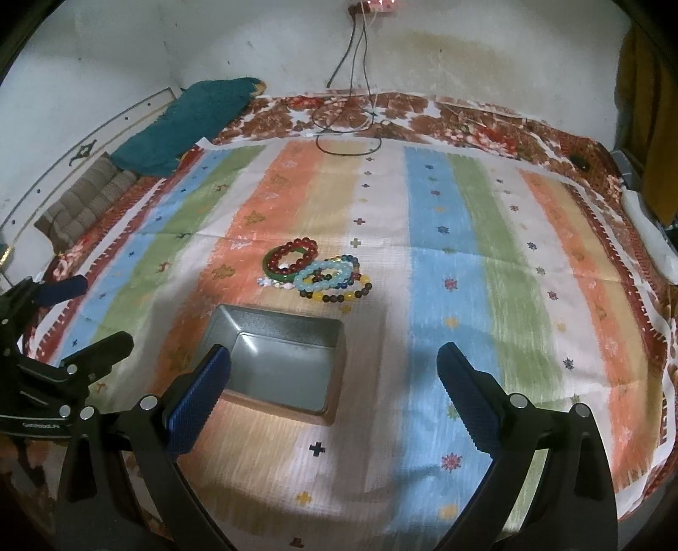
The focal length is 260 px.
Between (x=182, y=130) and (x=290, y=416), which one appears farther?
(x=182, y=130)

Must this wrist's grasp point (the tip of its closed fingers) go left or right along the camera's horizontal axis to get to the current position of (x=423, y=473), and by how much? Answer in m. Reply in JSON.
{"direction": "right", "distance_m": 0.082}

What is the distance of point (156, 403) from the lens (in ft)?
0.207

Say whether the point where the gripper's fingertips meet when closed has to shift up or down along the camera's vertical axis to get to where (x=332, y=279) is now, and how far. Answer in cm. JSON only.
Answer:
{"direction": "up", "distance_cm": 3.4}

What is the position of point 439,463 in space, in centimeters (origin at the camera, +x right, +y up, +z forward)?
(10.1, -18.6, 19.6)

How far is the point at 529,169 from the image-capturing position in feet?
1.853

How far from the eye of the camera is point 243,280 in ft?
1.178

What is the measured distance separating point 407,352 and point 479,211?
331 millimetres

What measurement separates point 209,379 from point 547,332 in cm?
39.4

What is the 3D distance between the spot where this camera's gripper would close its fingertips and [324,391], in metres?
0.153

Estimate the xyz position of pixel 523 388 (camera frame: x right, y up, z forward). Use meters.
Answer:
(0.220, -0.132, 0.232)

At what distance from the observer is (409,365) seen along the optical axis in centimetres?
26.9

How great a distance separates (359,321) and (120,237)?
59.1cm

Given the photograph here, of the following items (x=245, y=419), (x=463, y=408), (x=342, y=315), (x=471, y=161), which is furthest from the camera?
(x=471, y=161)

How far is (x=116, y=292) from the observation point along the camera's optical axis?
0.353 metres

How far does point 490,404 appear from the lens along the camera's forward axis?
0.216ft

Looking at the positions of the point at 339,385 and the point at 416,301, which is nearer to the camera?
the point at 339,385

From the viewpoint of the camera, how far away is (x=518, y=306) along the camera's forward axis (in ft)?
1.005

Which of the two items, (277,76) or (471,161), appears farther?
(277,76)

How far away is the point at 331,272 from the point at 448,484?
0.994ft

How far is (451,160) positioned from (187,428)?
2.305 feet

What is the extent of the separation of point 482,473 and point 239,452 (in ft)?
0.823

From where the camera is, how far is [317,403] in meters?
0.249

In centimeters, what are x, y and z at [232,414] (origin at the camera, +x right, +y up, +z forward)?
(-11.5, -14.9, 24.0)

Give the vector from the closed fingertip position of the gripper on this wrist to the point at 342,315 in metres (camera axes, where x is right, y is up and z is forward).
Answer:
(0.004, -0.010, 0.193)

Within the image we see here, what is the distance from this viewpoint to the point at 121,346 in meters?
0.108

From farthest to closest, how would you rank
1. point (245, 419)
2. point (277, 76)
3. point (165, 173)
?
point (277, 76), point (165, 173), point (245, 419)
